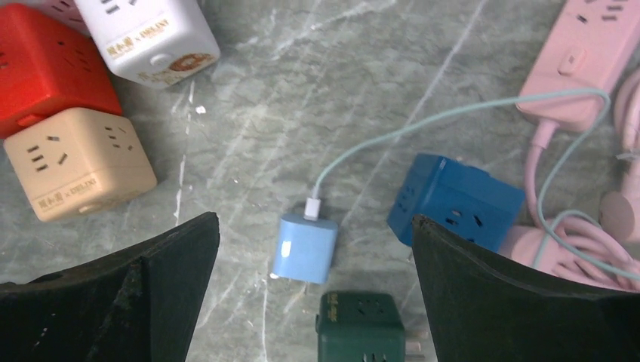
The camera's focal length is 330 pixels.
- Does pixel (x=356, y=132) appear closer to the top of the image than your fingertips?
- Yes
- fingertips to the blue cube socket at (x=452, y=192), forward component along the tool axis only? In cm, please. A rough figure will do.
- Approx. 4 cm
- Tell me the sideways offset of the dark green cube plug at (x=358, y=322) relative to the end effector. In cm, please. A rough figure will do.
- 3 cm right
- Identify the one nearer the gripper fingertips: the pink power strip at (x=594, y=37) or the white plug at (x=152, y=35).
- The white plug
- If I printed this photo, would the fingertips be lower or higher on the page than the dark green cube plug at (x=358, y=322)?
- Higher
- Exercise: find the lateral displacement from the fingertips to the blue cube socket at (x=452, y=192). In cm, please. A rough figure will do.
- 8 cm right
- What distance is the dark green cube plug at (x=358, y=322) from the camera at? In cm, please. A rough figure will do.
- Approx. 22 cm
